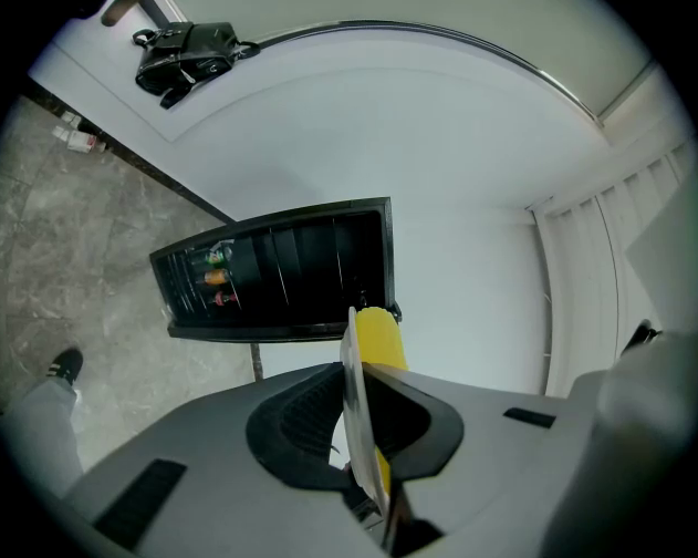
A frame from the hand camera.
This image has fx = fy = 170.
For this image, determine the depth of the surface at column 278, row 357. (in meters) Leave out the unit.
1.186
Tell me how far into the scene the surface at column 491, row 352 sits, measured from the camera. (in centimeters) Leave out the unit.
111.5
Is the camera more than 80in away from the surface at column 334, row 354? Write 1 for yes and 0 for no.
0
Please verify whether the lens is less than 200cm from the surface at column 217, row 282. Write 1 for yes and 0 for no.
1
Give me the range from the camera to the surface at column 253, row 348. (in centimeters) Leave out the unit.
119.0
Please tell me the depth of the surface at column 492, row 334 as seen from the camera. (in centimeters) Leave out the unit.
113.0
